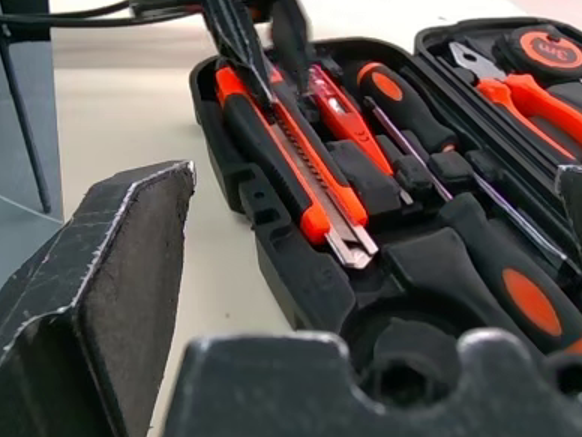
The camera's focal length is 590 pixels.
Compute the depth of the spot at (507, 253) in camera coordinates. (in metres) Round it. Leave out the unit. 0.25
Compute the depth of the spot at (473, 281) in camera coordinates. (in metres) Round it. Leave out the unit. 0.24
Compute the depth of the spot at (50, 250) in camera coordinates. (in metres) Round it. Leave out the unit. 0.07
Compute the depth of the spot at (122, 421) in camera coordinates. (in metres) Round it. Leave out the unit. 0.07
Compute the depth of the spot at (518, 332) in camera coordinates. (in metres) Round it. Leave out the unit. 0.23
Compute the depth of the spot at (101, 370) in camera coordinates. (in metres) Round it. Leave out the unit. 0.07
